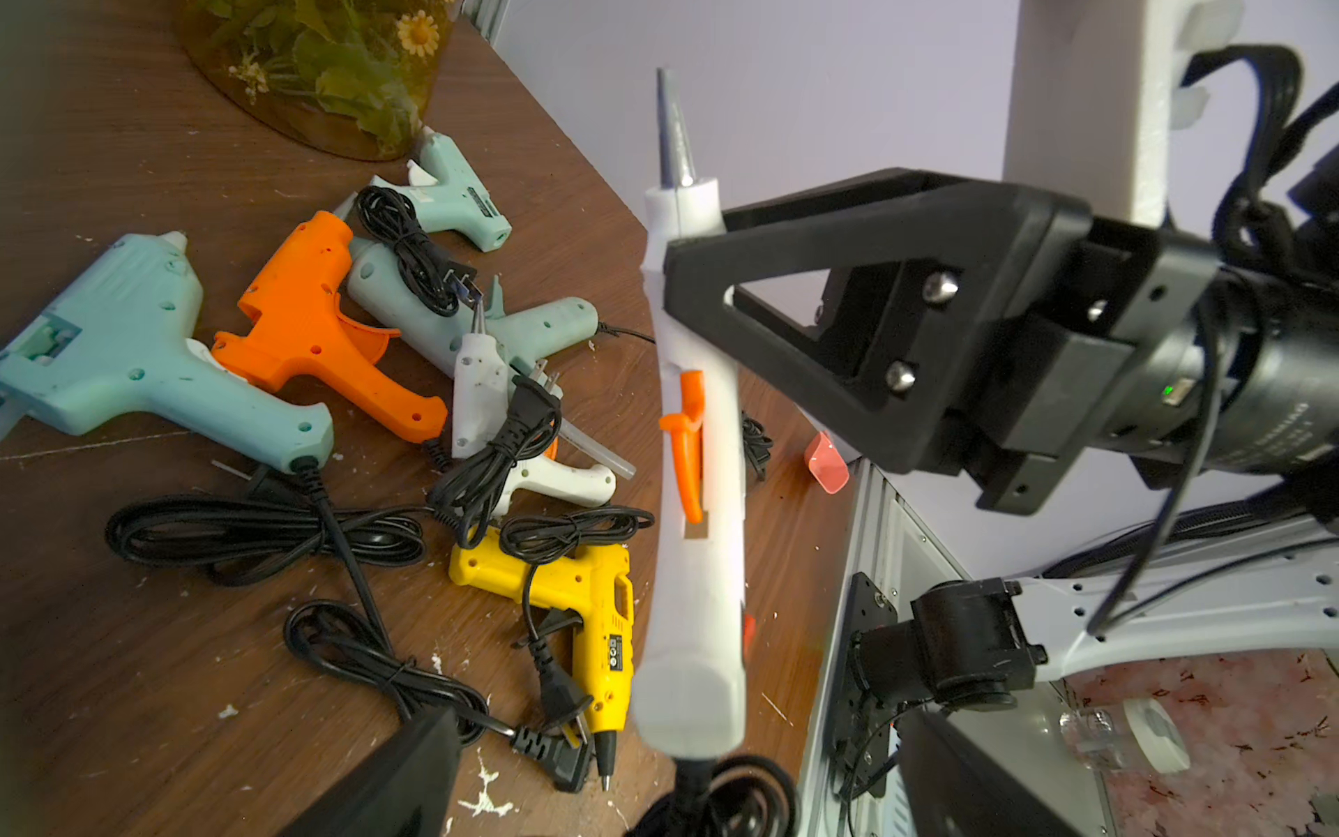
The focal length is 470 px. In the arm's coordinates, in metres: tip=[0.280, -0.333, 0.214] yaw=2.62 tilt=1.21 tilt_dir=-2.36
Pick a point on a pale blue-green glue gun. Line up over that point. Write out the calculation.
Pale blue-green glue gun: pixel (141, 294)
Going straight down, the gripper lands at: (430, 788)
Gap right in the picture ~ -0.183 m
Gap up in the picture ~ 0.165 m
Picture right, in the arm's axes = (cos(yaw), sin(yaw)) = (cos(2.62), sin(2.62)) = (-0.867, 0.498)
Picture up, in the arm's axes = (-sin(yaw), cos(yaw)) = (-0.498, -0.867)
Move = gap right * picture right + gap up * picture up = -0.183 * (-0.867, 0.498) + 0.165 * (-0.498, -0.867) = (0.076, -0.234) m
Goal = tip + move = (0.280, -0.333) + (0.076, -0.234) = (0.356, -0.567) m
Distance to move = sqrt(0.076**2 + (-0.234)**2) = 0.246 m
Lined up already (within 0.02 m)? 0.246 >= 0.02, so no
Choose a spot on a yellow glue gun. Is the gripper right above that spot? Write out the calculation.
Yellow glue gun: pixel (583, 582)
Going straight down, the gripper lands at: (430, 788)
Gap right in the picture ~ 0.054 m
Gap up in the picture ~ 0.100 m
Picture right, in the arm's axes = (cos(yaw), sin(yaw)) = (cos(2.62), sin(2.62)) = (-0.867, 0.498)
Picture up, in the arm's axes = (-sin(yaw), cos(yaw)) = (-0.498, -0.867)
Move = gap right * picture right + gap up * picture up = 0.054 * (-0.867, 0.498) + 0.100 * (-0.498, -0.867) = (-0.097, -0.060) m
Goal = tip + move = (0.280, -0.333) + (-0.097, -0.060) = (0.183, -0.393) m
Distance to move = sqrt((-0.097)**2 + (-0.060)**2) = 0.114 m
Lined up (within 0.02 m)? 0.114 >= 0.02, so no
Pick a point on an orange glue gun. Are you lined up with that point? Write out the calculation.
Orange glue gun: pixel (304, 338)
Going straight down, the gripper lands at: (430, 788)
Gap right in the picture ~ -0.127 m
Gap up in the picture ~ 0.179 m
Picture right, in the arm's axes = (cos(yaw), sin(yaw)) = (cos(2.62), sin(2.62)) = (-0.867, 0.498)
Picture up, in the arm's axes = (-sin(yaw), cos(yaw)) = (-0.498, -0.867)
Move = gap right * picture right + gap up * picture up = -0.127 * (-0.867, 0.498) + 0.179 * (-0.498, -0.867) = (0.021, -0.218) m
Goal = tip + move = (0.280, -0.333) + (0.021, -0.218) = (0.301, -0.551) m
Distance to move = sqrt(0.021**2 + (-0.218)**2) = 0.219 m
Lined up (within 0.02 m)? 0.219 >= 0.02, so no
